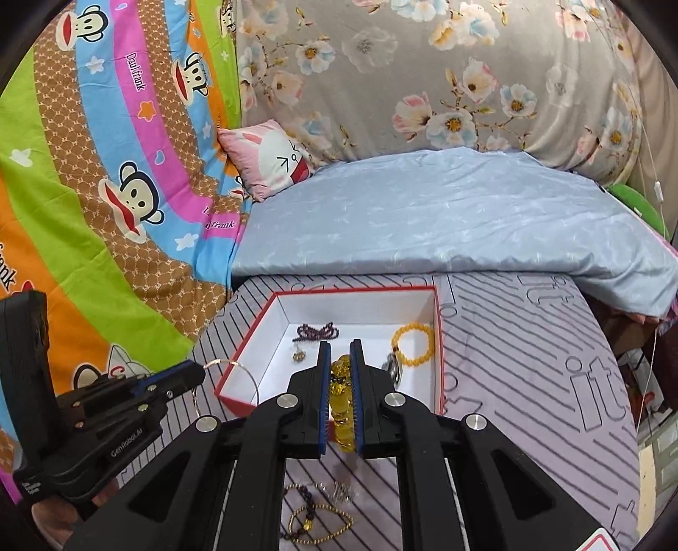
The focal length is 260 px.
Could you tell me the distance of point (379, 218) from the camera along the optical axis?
1.939 ft

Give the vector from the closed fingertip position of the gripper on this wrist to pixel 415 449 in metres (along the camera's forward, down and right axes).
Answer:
(-0.077, 0.003, 0.017)

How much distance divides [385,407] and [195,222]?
0.70m

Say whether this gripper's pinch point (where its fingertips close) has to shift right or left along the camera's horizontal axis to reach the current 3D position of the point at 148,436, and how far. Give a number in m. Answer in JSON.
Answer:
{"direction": "left", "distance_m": 0.094}

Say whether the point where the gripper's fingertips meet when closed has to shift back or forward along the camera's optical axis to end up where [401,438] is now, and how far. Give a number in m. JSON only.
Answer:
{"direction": "back", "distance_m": 0.068}

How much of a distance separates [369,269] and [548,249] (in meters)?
0.35

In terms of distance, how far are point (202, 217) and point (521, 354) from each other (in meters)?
0.75

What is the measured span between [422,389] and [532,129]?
116.9 cm

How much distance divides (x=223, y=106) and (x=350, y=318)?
0.99m

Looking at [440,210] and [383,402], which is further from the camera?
[440,210]

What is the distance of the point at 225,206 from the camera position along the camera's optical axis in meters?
0.74

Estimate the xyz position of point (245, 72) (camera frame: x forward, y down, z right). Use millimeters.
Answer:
(805, -923, -412)

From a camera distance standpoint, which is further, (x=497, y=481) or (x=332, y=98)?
(x=332, y=98)

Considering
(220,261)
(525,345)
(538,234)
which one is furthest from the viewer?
(220,261)

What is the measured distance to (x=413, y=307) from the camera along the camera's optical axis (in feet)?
1.12

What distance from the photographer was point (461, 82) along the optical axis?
2.381 ft

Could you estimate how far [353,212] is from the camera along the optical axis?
0.65 m

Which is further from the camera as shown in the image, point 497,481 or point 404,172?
point 404,172

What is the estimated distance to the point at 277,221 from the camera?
71.2cm

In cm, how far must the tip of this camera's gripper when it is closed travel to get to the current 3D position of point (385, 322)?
24.5

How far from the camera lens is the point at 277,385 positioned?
1.044 feet

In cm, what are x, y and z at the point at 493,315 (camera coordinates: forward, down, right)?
(32.9, 4.3, 21.8)

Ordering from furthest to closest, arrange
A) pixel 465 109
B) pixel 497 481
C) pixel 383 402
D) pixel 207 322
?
pixel 465 109 > pixel 207 322 > pixel 383 402 > pixel 497 481

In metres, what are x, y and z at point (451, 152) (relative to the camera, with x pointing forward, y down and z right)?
(0.935, -0.557, 0.467)

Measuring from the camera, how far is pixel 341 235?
55.6 centimetres

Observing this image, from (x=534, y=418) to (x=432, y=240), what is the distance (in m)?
0.35

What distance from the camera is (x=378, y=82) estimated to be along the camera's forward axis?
82.3 cm
